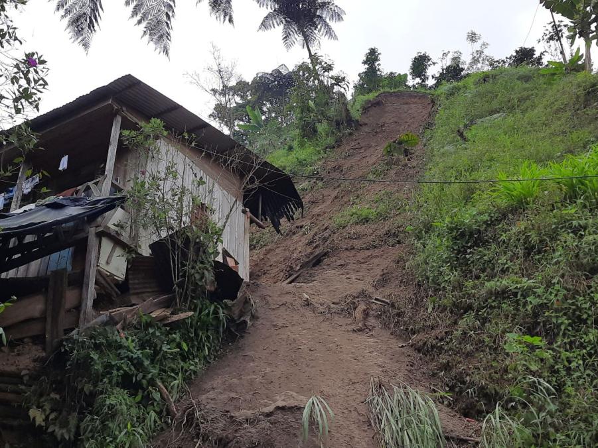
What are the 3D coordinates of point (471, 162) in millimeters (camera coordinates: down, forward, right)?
(-1478, 12475, 4108)

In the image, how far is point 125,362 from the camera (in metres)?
6.41

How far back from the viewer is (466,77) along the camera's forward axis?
2426 centimetres

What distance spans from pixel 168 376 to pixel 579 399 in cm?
465

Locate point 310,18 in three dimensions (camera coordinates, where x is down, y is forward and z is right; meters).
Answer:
(-8.42, 21.88, 0.51)

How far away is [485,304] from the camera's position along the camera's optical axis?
7.02 meters

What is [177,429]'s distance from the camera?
241 inches

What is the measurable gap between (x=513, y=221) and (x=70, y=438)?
6.60m

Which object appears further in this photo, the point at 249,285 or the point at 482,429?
the point at 249,285

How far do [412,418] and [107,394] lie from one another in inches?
131

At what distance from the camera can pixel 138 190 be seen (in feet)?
24.6

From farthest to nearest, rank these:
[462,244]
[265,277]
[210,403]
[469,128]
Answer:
1. [469,128]
2. [265,277]
3. [462,244]
4. [210,403]

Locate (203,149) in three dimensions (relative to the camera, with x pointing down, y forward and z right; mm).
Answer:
(-1418, 10309, -1800)

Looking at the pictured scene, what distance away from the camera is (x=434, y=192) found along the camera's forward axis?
1131 centimetres

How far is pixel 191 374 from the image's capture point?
6982 mm

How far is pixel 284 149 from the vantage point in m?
22.0

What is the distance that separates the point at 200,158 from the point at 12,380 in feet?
16.5

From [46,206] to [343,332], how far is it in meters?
4.36

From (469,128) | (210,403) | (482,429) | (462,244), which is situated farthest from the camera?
(469,128)

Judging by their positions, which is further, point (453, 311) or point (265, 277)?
point (265, 277)

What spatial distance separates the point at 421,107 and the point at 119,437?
19.4 metres

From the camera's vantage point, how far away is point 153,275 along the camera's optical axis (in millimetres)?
7954

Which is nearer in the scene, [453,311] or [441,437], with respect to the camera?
[441,437]
